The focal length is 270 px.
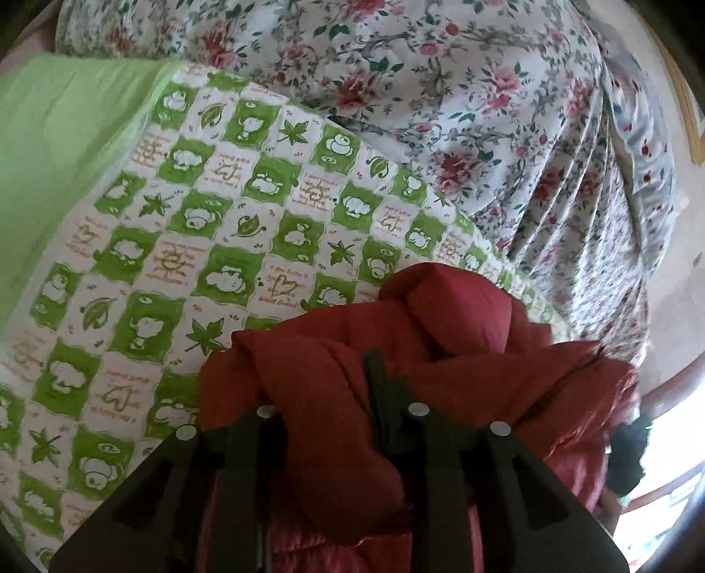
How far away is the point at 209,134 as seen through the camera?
0.191 meters

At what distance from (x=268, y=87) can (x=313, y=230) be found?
0.495 feet

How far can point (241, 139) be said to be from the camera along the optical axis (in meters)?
0.201

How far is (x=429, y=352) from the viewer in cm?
18.2

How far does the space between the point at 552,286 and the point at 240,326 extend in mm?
510

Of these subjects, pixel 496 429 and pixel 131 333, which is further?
pixel 131 333

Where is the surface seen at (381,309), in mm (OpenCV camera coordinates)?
(30, 16, 196)

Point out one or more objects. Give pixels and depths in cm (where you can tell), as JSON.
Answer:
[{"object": "red jacket", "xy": [463, 352]}, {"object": "checked green blanket", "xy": [198, 247], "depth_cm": 17.6}]

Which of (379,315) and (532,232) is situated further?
(532,232)

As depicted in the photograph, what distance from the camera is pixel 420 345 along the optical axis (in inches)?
7.13

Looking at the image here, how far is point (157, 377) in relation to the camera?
0.419 ft

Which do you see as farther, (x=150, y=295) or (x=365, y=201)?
(x=365, y=201)

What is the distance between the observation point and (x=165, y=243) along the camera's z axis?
164mm

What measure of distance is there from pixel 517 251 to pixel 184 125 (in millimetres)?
433

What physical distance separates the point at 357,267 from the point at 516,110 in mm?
224

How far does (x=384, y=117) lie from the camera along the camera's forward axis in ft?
0.691

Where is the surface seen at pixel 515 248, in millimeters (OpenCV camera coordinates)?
(253, -57, 329)

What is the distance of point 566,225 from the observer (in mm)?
286
